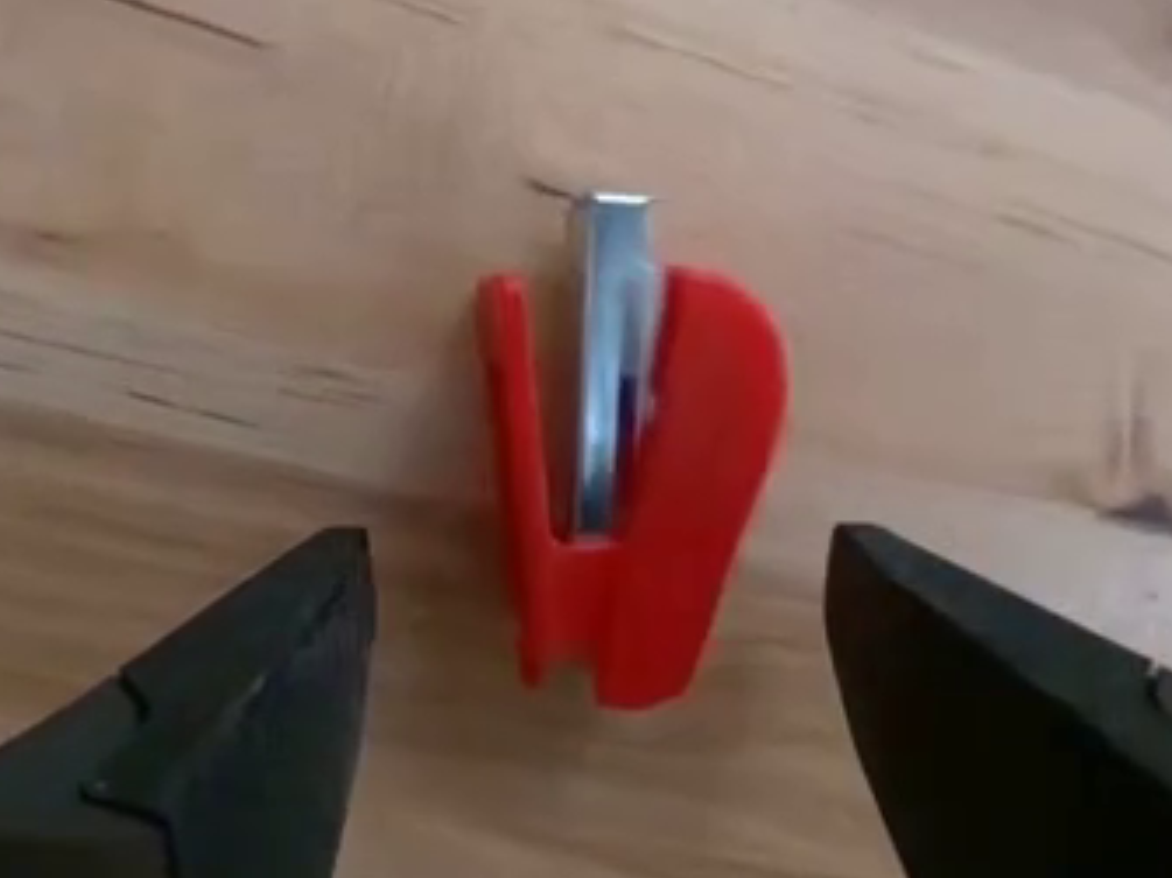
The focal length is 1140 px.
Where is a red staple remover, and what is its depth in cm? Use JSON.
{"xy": [683, 372], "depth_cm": 10.4}
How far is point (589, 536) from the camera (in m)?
0.105
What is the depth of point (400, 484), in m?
0.111
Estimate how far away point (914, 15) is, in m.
0.118
